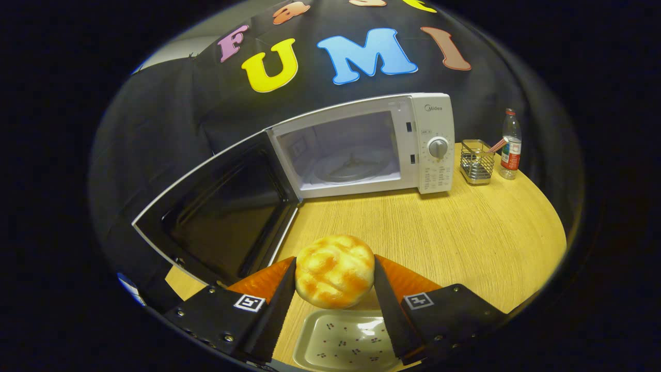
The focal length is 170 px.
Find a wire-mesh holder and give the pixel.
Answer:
(477, 163)

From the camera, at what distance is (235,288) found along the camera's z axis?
7.4cm

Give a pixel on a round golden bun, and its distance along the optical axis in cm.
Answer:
(334, 270), 10.8 cm

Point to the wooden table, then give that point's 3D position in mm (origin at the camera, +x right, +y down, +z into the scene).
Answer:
(465,237), at (227, 90, 220)

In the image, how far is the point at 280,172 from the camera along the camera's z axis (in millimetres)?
387

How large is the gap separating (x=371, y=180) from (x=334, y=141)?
255 mm

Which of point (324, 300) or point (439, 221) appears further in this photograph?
point (439, 221)

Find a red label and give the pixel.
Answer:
[510, 144]

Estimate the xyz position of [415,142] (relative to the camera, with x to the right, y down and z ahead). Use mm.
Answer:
(154, -109, 284)

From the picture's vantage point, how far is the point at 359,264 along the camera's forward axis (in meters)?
0.113

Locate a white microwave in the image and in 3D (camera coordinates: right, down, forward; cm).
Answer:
[436,144], at (17.8, -9.6, 24.8)

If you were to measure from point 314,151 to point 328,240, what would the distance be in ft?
1.520

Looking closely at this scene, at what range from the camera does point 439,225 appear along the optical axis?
0.267 m

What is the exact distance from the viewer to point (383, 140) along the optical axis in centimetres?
51.7

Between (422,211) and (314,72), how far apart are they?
27.33 inches

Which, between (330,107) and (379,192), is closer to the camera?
(330,107)

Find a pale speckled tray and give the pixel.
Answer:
(341,343)

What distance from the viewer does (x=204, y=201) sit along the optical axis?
0.183 m

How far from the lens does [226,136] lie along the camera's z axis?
766mm

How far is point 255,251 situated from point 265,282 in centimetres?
20.3

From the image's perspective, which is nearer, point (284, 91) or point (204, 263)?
point (204, 263)

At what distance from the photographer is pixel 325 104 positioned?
610mm

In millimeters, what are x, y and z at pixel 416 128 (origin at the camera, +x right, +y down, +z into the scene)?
(138, -126, 245)
